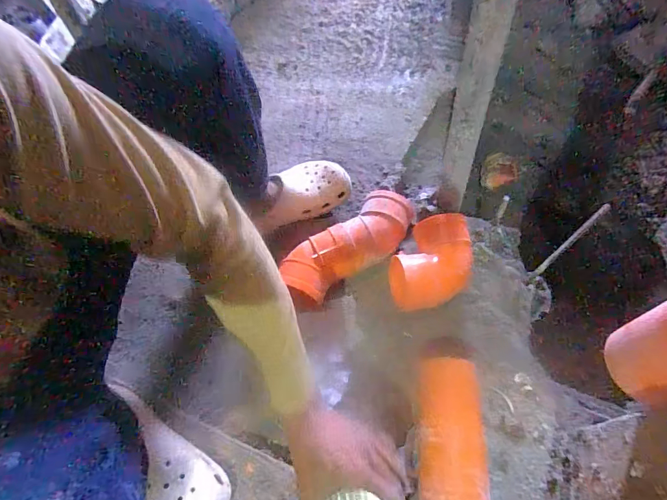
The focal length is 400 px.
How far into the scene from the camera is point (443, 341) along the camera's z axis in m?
0.624

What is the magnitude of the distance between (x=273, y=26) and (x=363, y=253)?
0.841 metres

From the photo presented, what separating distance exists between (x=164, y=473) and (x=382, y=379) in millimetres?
311

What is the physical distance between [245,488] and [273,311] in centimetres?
27.1

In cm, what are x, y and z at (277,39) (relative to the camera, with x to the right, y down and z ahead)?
(-15.3, -58.4, 110.5)

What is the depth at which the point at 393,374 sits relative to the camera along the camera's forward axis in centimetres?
60.2

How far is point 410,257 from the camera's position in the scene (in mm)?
627

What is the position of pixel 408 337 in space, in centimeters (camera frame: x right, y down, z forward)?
(12.0, 14.0, 63.2)

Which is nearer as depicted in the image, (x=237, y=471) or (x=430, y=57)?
(x=237, y=471)

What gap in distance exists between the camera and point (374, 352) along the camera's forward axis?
625 mm

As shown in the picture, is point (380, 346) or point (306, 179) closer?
point (380, 346)

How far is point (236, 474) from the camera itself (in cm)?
52.5

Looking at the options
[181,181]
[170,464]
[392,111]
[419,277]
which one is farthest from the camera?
[392,111]

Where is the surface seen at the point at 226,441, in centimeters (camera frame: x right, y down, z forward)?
(-15.1, 27.1, 56.5)

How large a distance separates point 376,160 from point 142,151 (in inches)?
24.58

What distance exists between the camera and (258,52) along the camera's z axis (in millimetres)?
1078

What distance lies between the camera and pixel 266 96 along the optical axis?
968mm

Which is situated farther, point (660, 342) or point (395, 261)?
point (395, 261)

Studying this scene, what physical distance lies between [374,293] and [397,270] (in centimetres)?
5.9

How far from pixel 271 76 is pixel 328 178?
0.458m

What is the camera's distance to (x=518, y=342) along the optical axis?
642 millimetres

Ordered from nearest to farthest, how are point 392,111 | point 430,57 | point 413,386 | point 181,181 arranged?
1. point 181,181
2. point 413,386
3. point 392,111
4. point 430,57

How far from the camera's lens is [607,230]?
729 millimetres
